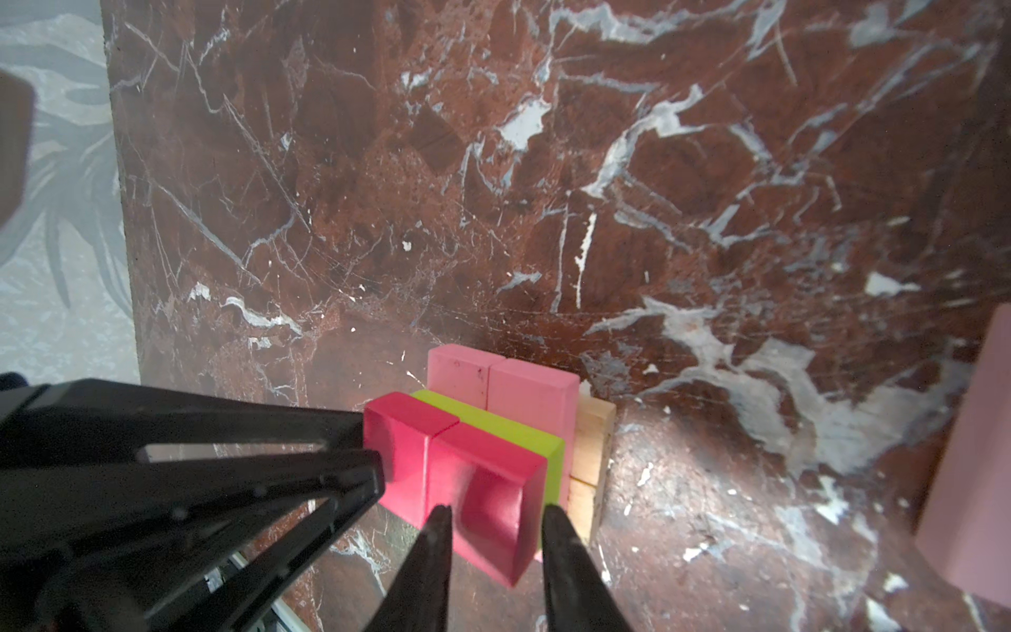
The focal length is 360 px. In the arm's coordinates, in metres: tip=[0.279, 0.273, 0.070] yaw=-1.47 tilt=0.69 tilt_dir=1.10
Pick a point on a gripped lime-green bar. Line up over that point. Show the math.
Gripped lime-green bar: pixel (517, 433)
Spot straight below the gripper: (488, 522)
Error right in the picture ≈ -0.004 m
Error up in the picture ≈ 0.014 m
Picture right, in the arm's axes = (cos(yaw), sin(yaw)) = (cos(-1.47), sin(-1.47)) = (0.101, -0.995)
Picture up, in the arm's axes = (-sin(yaw), cos(yaw)) = (0.995, 0.101)
Move = error right · picture right + error up · picture up = -0.004 · (0.101, -0.995) + 0.014 · (0.995, 0.101) = (0.014, 0.005) m
Goal = tip + move = (0.279, 0.273) + (0.014, 0.005) = (0.293, 0.278) m
Distance to move = √(0.014² + 0.005²) = 0.015 m
Already lined up (within 0.02 m)? 0.015 < 0.02, so yes
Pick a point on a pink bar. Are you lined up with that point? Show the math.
Pink bar: pixel (458, 365)
Spot straight below the gripper: (488, 522)
Error right in the picture ≈ -0.033 m
Error up in the picture ≈ 0.029 m
Picture right, in the arm's axes = (cos(yaw), sin(yaw)) = (cos(-1.47), sin(-1.47)) = (0.101, -0.995)
Picture up, in the arm's axes = (-sin(yaw), cos(yaw)) = (0.995, 0.101)
Move = error right · picture right + error up · picture up = -0.033 · (0.101, -0.995) + 0.029 · (0.995, 0.101) = (0.026, 0.036) m
Goal = tip + move = (0.279, 0.273) + (0.026, 0.036) = (0.305, 0.309) m
Distance to move = √(0.026² + 0.036²) = 0.044 m
Lined up (within 0.02 m)? 0.044 ≥ 0.02, so no
